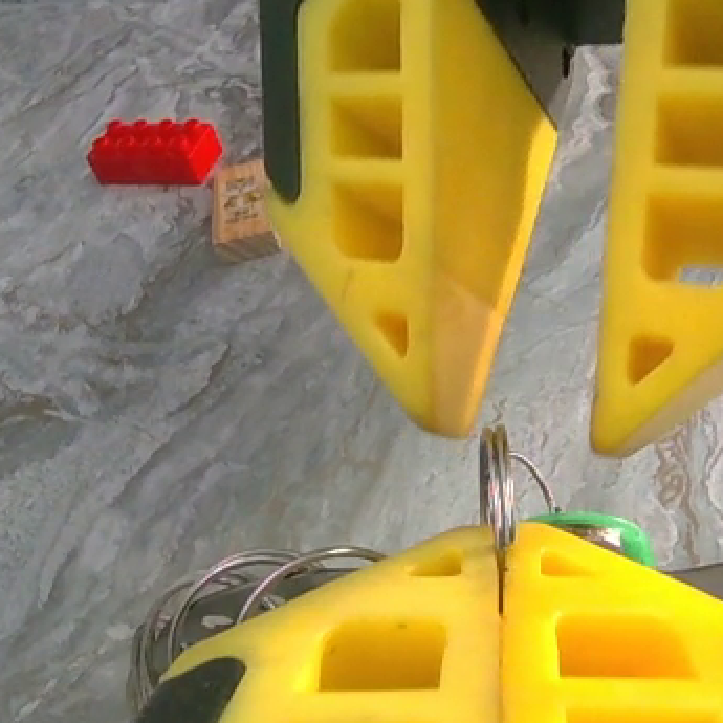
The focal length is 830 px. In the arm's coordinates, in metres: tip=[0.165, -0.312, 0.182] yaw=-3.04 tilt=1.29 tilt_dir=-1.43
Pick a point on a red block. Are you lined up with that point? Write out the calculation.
Red block: pixel (156, 154)
Where the gripper would land if it went straight down: below the picture
Error right in the picture ≈ -0.201 m
Error up in the picture ≈ 0.320 m
Picture right, in the arm's axes = (cos(yaw), sin(yaw)) = (cos(-3.04), sin(-3.04)) = (-0.995, -0.101)
Picture up, in the arm's axes = (-sin(yaw), cos(yaw)) = (0.101, -0.995)
Move = error right × picture right + error up × picture up = -0.201 × (-0.995, -0.101) + 0.320 × (0.101, -0.995) = (0.232, -0.298) m
New position = tip + move = (0.165, -0.312) + (0.232, -0.298) = (0.397, -0.610) m
Distance to move = √(0.232² + (-0.298)²) = 0.378 m
Lined up (within 0.02 m)? 0.378 ≥ 0.02, so no
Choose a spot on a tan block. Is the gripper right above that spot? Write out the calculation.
Tan block: pixel (242, 206)
Where the gripper would land if it went straight down: below the picture
Error right in the picture ≈ -0.144 m
Error up in the picture ≈ 0.273 m
Picture right, in the arm's axes = (cos(yaw), sin(yaw)) = (cos(-3.04), sin(-3.04)) = (-0.995, -0.101)
Picture up, in the arm's axes = (-sin(yaw), cos(yaw)) = (0.101, -0.995)
Move = error right × picture right + error up × picture up = -0.144 × (-0.995, -0.101) + 0.273 × (0.101, -0.995) = (0.171, -0.257) m
New position = tip + move = (0.165, -0.312) + (0.171, -0.257) = (0.336, -0.569) m
Distance to move = √(0.171² + (-0.257)²) = 0.309 m
Lined up (within 0.02 m)? 0.309 ≥ 0.02, so no
